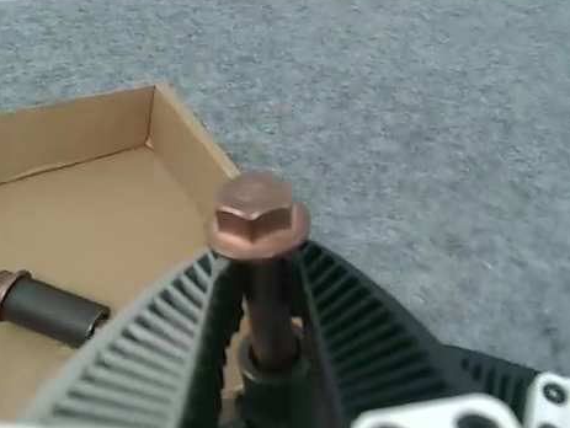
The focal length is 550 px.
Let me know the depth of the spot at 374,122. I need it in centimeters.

Depth: 35.8 centimeters.

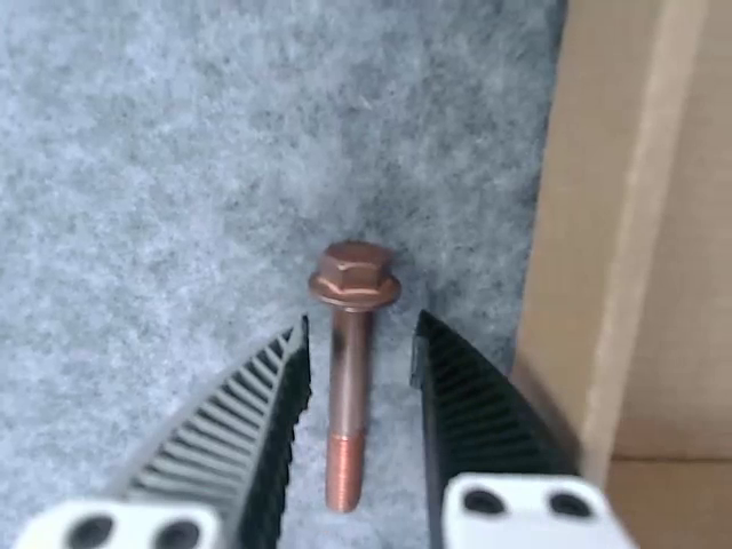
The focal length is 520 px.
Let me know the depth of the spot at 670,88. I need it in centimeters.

Depth: 6.9 centimeters.

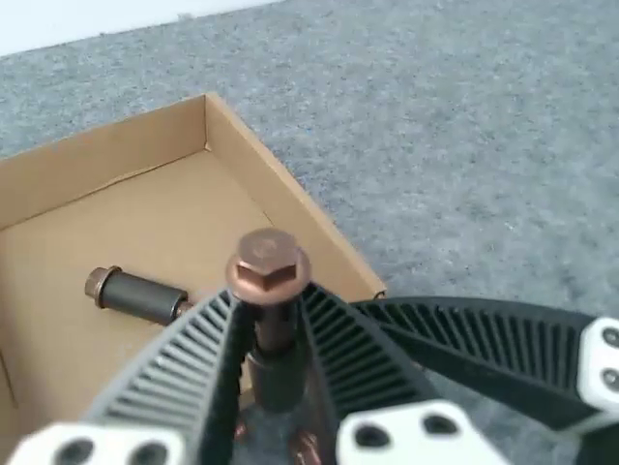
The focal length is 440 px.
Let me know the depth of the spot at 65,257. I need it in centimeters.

Depth: 22.4 centimeters.

